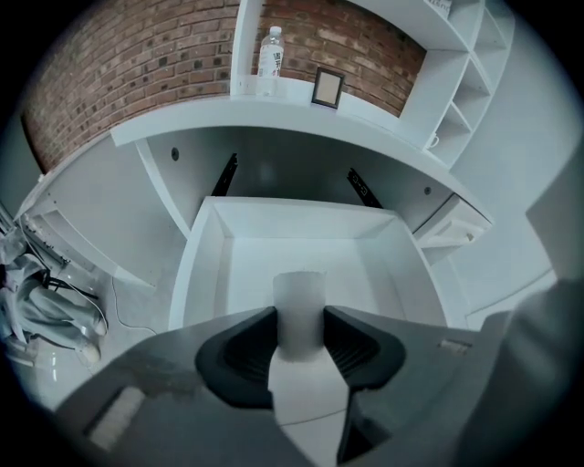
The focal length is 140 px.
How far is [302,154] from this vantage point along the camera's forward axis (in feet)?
1.414

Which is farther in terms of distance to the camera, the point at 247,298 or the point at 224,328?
the point at 247,298

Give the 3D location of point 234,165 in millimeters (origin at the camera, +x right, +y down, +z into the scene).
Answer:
(-173, -200, 345)

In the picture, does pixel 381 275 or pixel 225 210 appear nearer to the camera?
pixel 225 210

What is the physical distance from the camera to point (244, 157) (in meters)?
0.404

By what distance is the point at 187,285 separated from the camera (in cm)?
10.8

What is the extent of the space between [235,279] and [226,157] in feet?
0.991

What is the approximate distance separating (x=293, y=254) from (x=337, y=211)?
4.02 inches

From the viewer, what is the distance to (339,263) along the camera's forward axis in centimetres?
23.7

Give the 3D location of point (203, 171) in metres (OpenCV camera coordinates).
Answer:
(-0.149, -0.107, 0.188)

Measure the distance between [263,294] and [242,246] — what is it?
8.8cm

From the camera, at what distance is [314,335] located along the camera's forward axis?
0.097 metres

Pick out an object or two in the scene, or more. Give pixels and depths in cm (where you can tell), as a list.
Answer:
- open white desk drawer (212, 275): 17.0 cm
- water bottle (271, 54)
- white cylinder (300, 306): 9.8 cm

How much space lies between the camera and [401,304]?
20.1cm

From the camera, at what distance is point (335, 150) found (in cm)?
41.7

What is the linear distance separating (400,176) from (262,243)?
315 mm

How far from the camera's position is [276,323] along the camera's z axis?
9.9cm

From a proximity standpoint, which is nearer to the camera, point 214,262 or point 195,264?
point 195,264
